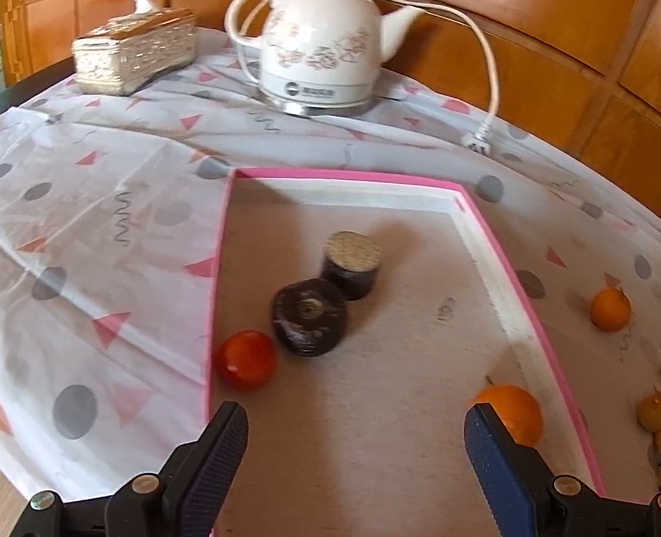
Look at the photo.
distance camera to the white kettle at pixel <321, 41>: 36 centimetres.
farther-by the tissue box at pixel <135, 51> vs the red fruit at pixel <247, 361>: 24 centimetres.
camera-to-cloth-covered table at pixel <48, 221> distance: 25 centimetres.
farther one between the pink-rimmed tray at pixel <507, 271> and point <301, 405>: The pink-rimmed tray at pixel <507, 271>.
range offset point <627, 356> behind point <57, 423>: 10 centimetres.
